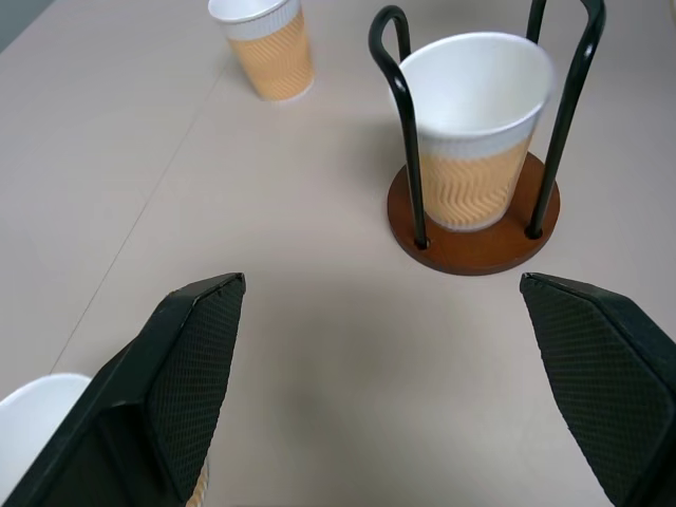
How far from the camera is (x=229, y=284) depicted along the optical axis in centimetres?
9.5

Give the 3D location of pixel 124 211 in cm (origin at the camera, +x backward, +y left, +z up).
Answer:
(-35.4, 18.3, 3.7)

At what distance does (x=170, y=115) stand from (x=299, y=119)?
14.4cm

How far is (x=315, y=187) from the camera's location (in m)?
0.313

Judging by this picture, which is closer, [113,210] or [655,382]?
[655,382]

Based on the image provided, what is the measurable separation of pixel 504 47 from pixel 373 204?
0.126 meters

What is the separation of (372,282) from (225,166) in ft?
0.566

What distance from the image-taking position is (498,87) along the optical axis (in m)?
0.215

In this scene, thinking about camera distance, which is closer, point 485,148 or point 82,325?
point 485,148

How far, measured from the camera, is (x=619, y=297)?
77 millimetres

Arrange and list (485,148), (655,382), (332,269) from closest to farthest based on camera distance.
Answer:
(655,382) < (485,148) < (332,269)

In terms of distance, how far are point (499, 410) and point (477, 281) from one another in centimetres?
7.4

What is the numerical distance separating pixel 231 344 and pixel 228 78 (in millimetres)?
385

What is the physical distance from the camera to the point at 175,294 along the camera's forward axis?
8.1 centimetres

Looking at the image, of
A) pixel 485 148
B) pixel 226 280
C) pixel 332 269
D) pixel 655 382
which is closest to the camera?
pixel 655 382

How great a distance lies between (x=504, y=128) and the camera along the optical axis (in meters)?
0.176

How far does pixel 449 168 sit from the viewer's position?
0.203 m

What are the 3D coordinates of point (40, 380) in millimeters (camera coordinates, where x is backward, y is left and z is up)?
(-175, 126, -54)

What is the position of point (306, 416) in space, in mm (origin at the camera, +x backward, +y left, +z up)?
(-223, 17, -87)

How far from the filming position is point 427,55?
0.692 ft

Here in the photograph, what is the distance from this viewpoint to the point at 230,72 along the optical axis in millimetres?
421

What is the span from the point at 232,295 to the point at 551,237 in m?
0.216
